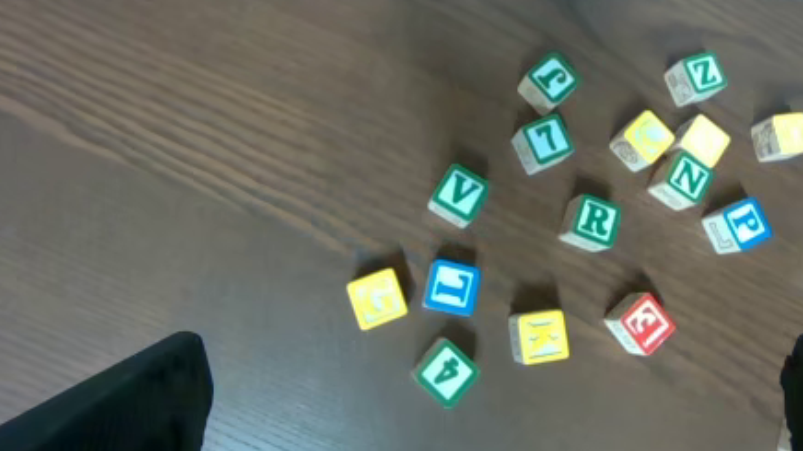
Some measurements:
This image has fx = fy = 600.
[request] Must the jaws be moved left so they line up with the yellow cube at pixel (x=374, y=291)?
[reply] Yes.
[request] The yellow-faced cube at pixel (x=641, y=140) — left of the gripper or not?
[reply] No.
[request] Give me the depth of the yellow-faced cube at pixel (x=641, y=140). I need it in millimetres. Just the number.
[reply] 429
[request] What is the depth gap between the gripper fingertips and the yellow cube at pixel (x=374, y=291), along the approach direction only (millimetres)? Just the number.
[reply] 224
